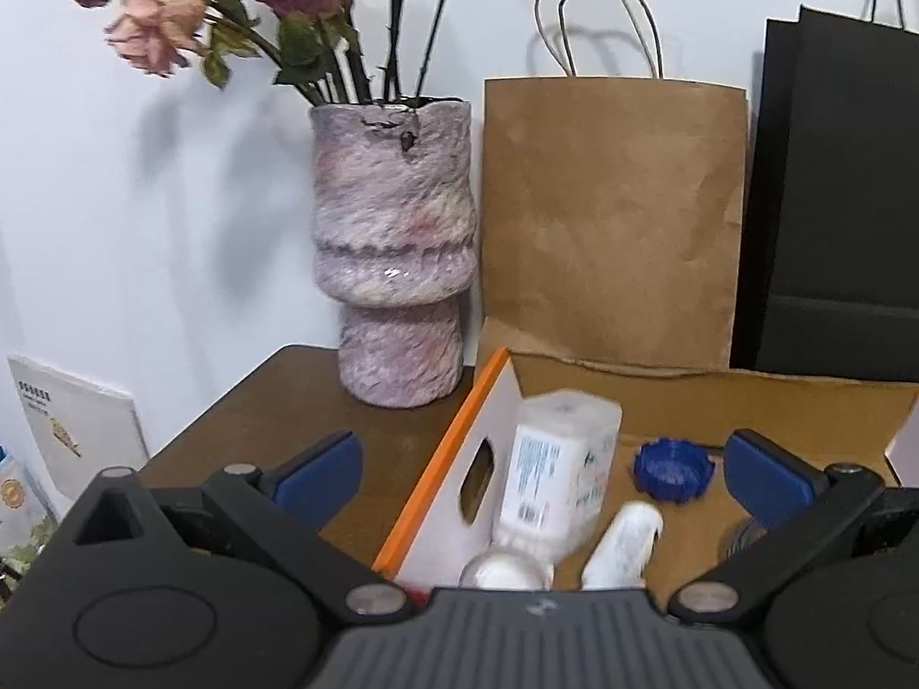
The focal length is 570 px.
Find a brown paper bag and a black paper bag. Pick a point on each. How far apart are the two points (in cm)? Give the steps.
Brown paper bag: pixel (613, 183), depth ≈ 41.4 cm
Black paper bag: pixel (908, 165), depth ≈ 32.8 cm
Offset in the image plane ≈ 20.2 cm
Depth offset = 41.4 − 32.8 = 8.6 cm
Straight-line distance = √(offset in the image plane² + depth offset²) = √(20.2² + 8.6²) = 22.0 cm
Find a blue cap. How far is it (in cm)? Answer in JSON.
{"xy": [671, 471], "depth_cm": 35.4}
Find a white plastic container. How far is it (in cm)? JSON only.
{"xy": [566, 433], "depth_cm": 27.2}
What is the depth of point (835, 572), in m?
0.060
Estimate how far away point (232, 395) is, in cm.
44.2
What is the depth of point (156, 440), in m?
0.691
